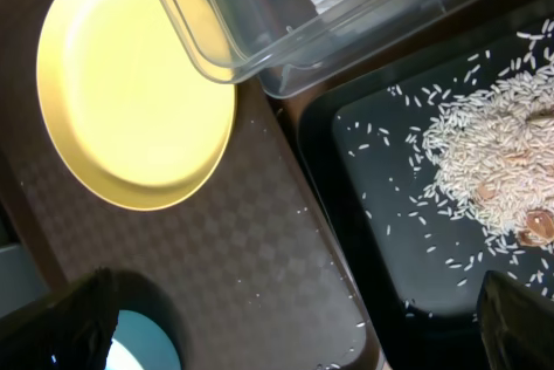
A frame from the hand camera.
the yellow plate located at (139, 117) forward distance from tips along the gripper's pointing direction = 8.7 in
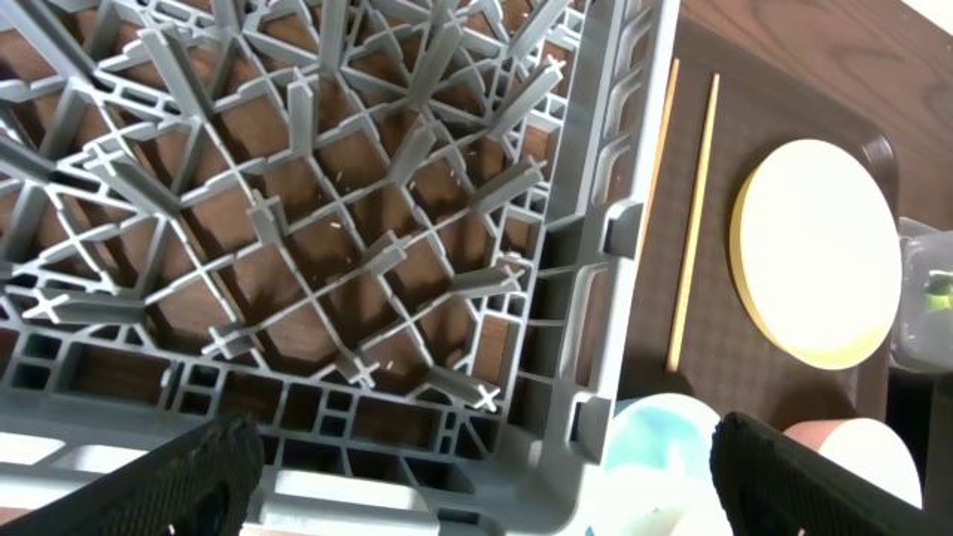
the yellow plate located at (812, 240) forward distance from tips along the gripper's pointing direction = 12.0 in
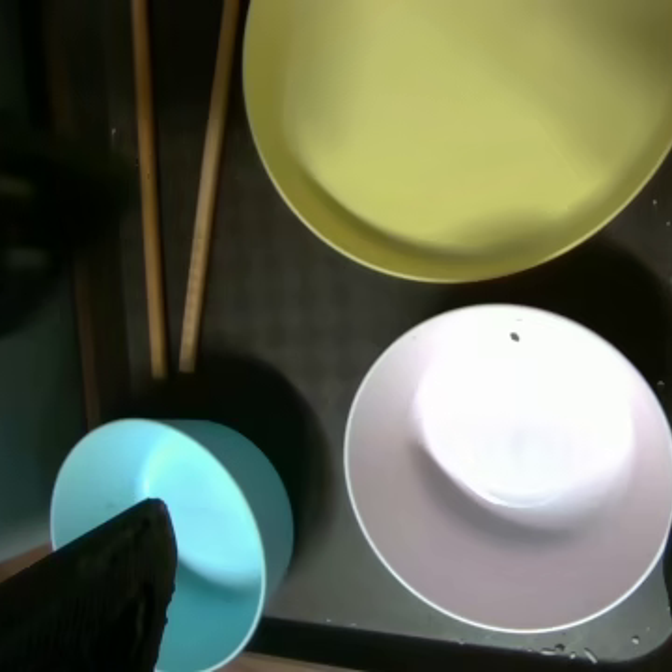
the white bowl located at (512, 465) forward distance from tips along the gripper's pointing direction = 5.6 in
